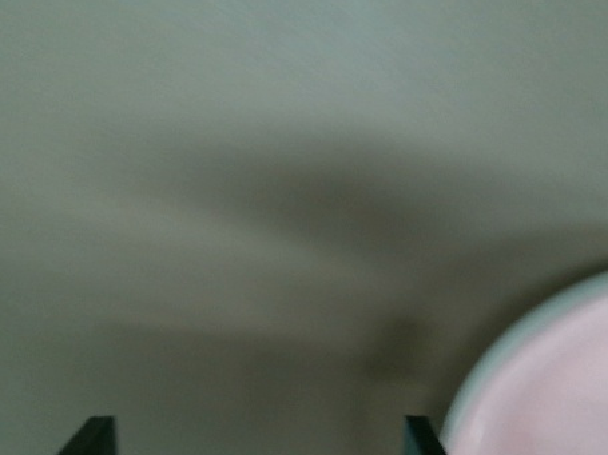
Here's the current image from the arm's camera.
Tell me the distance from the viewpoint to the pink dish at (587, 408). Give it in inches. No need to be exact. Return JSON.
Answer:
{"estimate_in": 9}
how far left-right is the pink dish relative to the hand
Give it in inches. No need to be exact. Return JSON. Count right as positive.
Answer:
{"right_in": 5}
